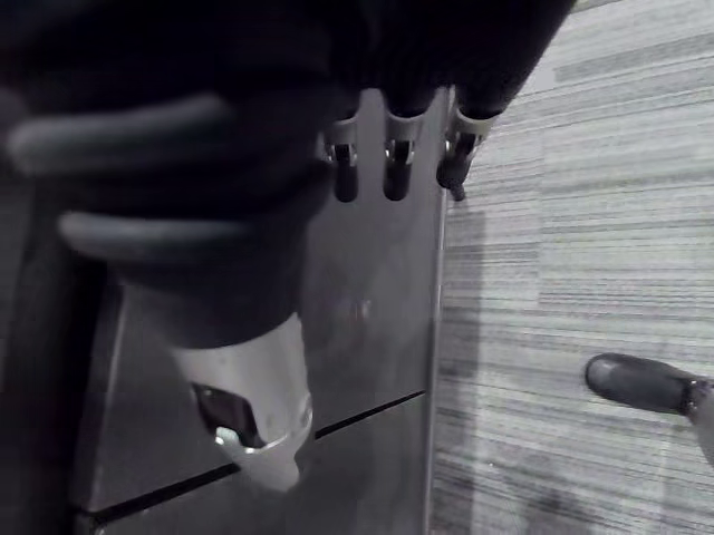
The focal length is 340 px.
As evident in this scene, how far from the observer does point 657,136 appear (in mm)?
537

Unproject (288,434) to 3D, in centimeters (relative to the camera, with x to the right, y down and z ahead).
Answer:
(-1.5, 3.9, 8.4)

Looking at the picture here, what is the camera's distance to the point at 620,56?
587 mm

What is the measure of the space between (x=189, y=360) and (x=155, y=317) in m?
0.011

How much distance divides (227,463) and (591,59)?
83.8 centimetres

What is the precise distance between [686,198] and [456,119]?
62.5 cm

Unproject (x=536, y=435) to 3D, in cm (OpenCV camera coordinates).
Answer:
(30.0, 24.7, 53.3)

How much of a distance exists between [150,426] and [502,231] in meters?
0.638

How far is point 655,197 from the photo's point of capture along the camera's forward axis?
0.524 meters

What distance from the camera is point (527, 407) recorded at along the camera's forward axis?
21.50 inches

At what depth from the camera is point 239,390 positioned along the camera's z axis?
0.243ft

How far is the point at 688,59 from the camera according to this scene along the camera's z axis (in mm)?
534

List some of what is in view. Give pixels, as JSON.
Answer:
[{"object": "dark cabinet", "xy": [369, 369]}]

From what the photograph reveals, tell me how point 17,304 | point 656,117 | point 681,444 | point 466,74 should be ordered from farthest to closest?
point 656,117, point 681,444, point 17,304, point 466,74

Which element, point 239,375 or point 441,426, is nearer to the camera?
point 239,375

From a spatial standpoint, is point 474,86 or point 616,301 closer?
point 474,86

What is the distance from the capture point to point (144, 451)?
0.108m

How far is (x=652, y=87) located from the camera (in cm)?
55.4
